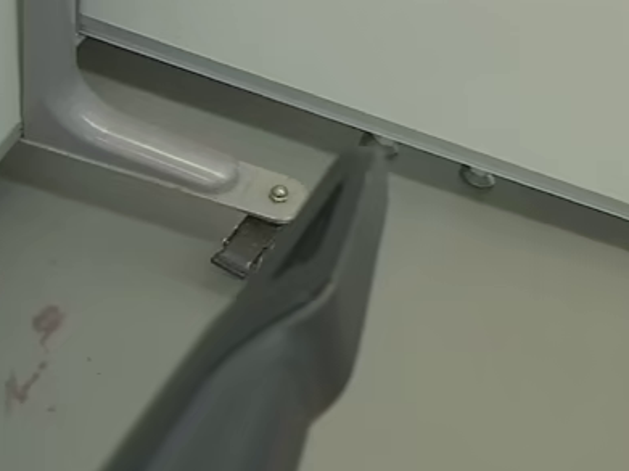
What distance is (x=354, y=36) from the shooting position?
25.91 inches

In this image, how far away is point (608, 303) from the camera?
2.451ft

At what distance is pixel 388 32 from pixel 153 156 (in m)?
0.21

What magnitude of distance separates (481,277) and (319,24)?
0.902ft

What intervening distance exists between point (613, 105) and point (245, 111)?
0.35m

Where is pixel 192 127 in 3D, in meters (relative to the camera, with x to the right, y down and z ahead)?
(-0.108, -0.102, 0.772)

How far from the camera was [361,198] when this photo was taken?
9.5cm

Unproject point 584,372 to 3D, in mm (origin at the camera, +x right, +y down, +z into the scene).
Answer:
(241, 125, 691)

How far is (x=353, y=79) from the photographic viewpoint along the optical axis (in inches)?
27.26

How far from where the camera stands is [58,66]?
1.916ft

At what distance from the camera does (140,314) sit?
0.65 metres

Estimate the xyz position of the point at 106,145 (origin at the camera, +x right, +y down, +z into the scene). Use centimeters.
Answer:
(-14.5, -6.8, 62.0)

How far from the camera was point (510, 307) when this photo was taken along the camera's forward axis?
0.72 meters

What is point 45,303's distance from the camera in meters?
0.64

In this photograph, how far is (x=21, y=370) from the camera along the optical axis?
23.84 inches

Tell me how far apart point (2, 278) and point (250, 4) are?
0.27 metres
